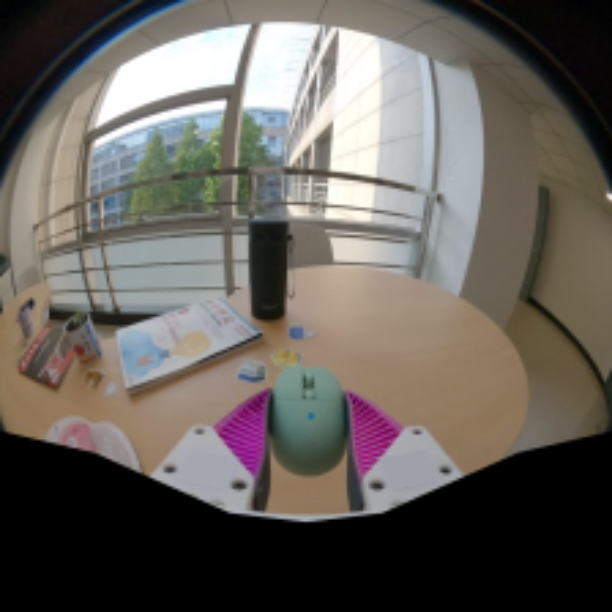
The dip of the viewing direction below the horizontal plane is 28 degrees.
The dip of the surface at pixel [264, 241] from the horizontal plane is 84 degrees.
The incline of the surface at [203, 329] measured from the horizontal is 1 degree.
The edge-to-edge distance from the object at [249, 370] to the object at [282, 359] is 22 mm.
